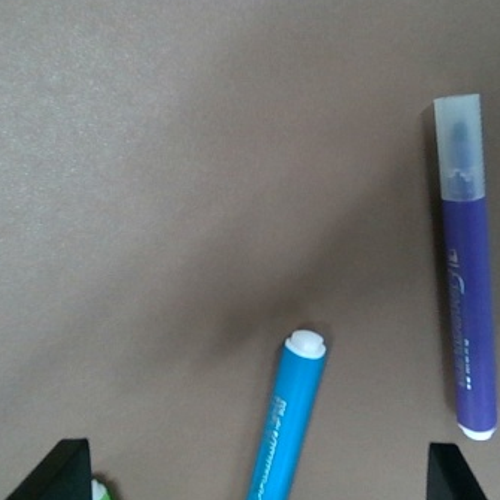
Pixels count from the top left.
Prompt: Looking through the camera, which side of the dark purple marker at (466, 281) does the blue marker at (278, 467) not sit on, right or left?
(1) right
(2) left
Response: 1

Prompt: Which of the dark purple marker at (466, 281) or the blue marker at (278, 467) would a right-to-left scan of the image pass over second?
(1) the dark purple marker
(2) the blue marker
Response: 2

